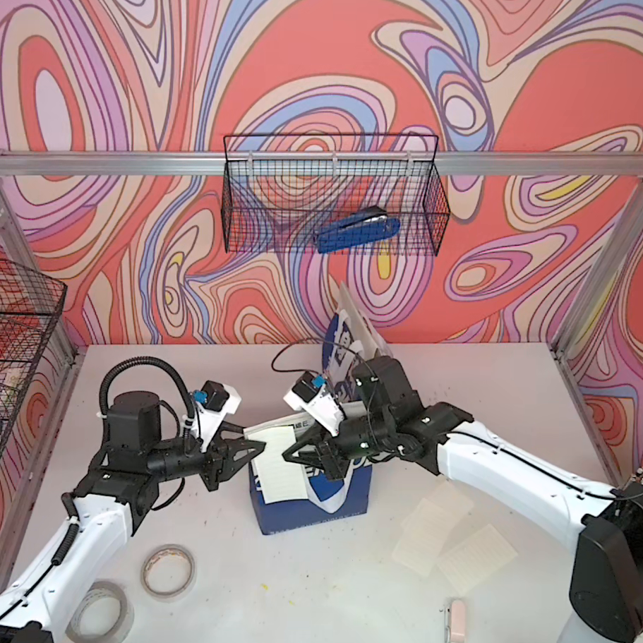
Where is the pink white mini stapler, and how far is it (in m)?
(457, 608), 0.820 m
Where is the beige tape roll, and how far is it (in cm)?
(168, 571), 89.0 cm
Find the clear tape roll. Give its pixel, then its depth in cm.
(104, 620), 83.3 cm
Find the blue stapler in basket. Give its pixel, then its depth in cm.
(367, 226), 90.8 cm
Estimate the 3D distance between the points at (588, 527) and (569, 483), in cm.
5.3
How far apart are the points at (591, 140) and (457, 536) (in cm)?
73.6
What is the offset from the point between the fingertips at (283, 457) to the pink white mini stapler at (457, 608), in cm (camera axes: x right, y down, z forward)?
27.6, 24.3, 2.8
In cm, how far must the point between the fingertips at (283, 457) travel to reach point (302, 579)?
24.0
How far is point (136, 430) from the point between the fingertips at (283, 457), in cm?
24.5
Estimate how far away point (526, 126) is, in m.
0.888
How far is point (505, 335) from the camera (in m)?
1.253
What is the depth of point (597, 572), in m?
0.462
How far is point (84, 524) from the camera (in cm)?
54.2
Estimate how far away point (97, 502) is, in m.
0.574
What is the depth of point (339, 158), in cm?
89.0
